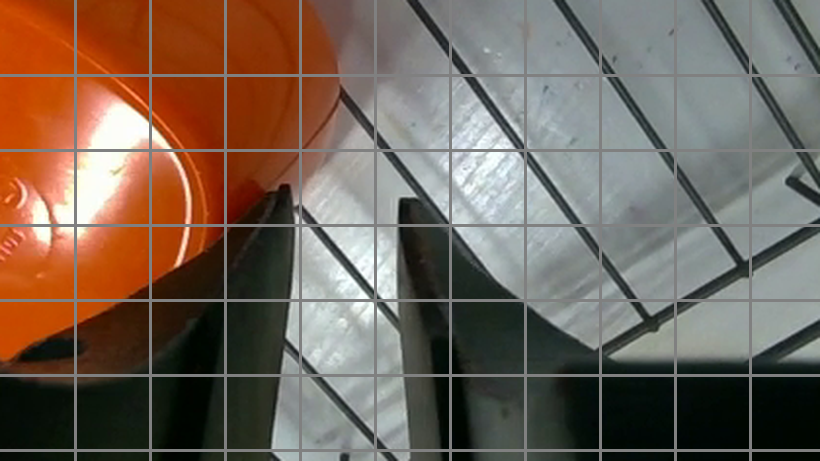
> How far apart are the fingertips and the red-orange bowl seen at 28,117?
2.3 inches
